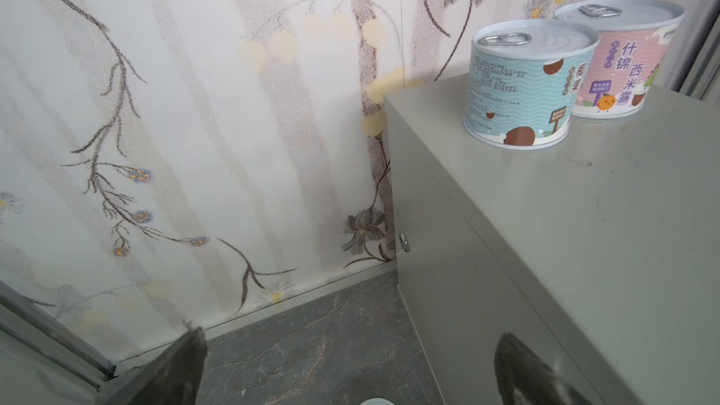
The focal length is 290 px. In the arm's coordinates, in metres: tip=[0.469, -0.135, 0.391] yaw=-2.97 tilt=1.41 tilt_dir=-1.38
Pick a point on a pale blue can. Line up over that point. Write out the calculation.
Pale blue can: at (522, 84)
Spot straight below the gripper: (357, 389)
Gap right in the image ≈ 0.116 m
Gap up in the image ≈ 0.135 m
Image right, in the arm's axes = (cos(yaw), sin(yaw)) = (cos(-2.97), sin(-2.97)) = (-0.985, -0.171)
Image up, in the arm's axes = (-sin(yaw), cos(yaw)) = (0.171, -0.985)
Move = gap right * image right + gap up * image up = 0.116 * (-0.985, -0.171) + 0.135 * (0.171, -0.985) = (-0.091, -0.153) m
Target = tip + move = (0.469, -0.135) + (-0.091, -0.153) = (0.378, -0.288) m
Length of the move = sqrt((-0.091)^2 + (-0.153)^2) = 0.178 m
Lined up to begin with (within 0.02 m)? 0.178 >= 0.02, so no
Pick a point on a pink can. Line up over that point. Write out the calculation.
Pink can: at (616, 63)
Spot straight below the gripper: (357, 389)
Gap right in the image ≈ 0.192 m
Gap up in the image ≈ 0.159 m
Image right, in the arm's axes = (cos(yaw), sin(yaw)) = (cos(-2.97), sin(-2.97)) = (-0.985, -0.171)
Image up, in the arm's axes = (-sin(yaw), cos(yaw)) = (0.171, -0.985)
Move = gap right * image right + gap up * image up = 0.192 * (-0.985, -0.171) + 0.159 * (0.171, -0.985) = (-0.162, -0.189) m
Target = tip + move = (0.469, -0.135) + (-0.162, -0.189) = (0.307, -0.324) m
Length of the move = sqrt((-0.162)^2 + (-0.189)^2) = 0.249 m
Lined up to begin with (within 0.02 m)? 0.249 >= 0.02, so no
